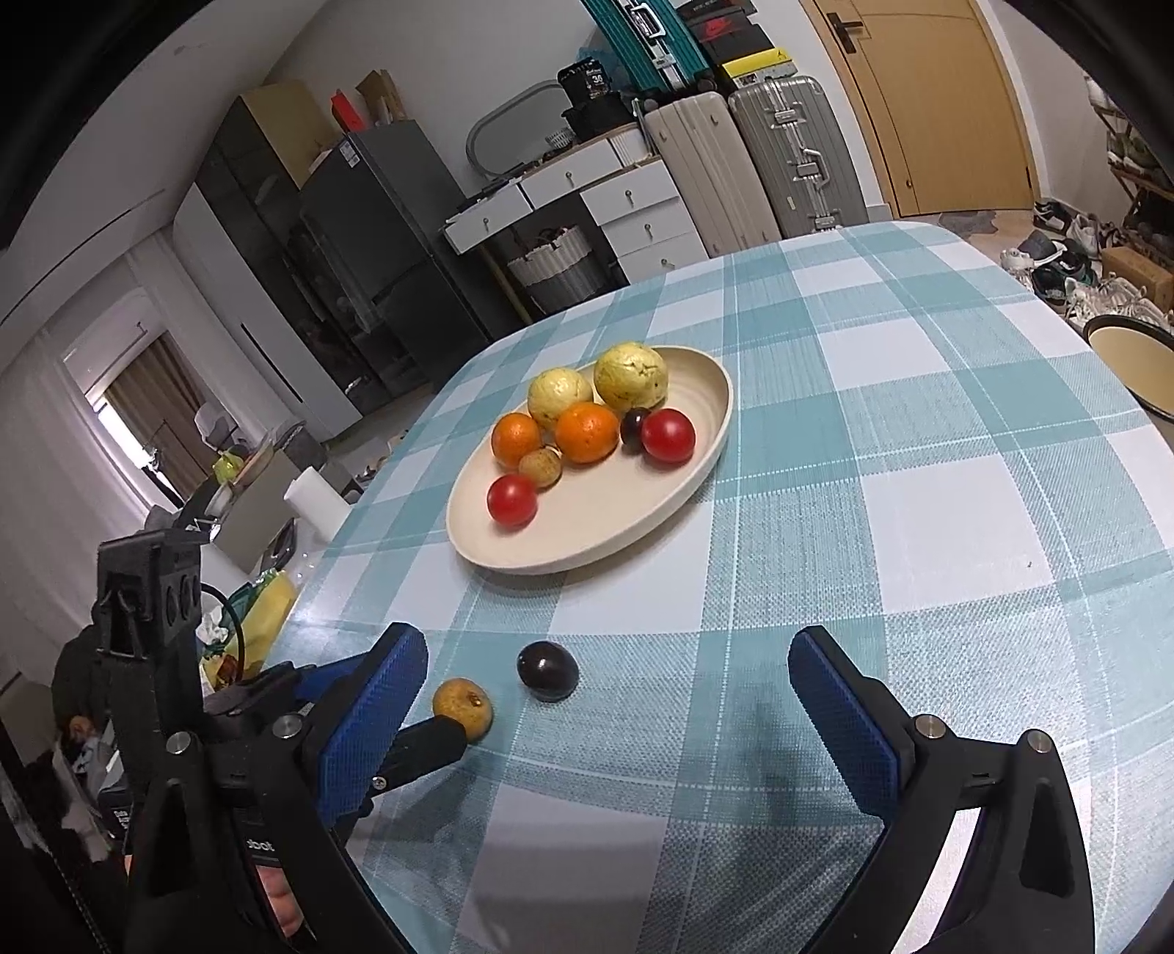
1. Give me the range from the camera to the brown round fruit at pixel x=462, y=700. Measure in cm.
17.5 centimeters.
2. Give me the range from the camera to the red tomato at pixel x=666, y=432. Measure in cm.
23.5 centimeters.
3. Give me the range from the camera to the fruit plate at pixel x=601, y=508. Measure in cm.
25.3 centimeters.
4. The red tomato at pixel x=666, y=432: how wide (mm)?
30 millimeters.
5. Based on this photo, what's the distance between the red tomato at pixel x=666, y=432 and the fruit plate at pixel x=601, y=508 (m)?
0.056 meters.
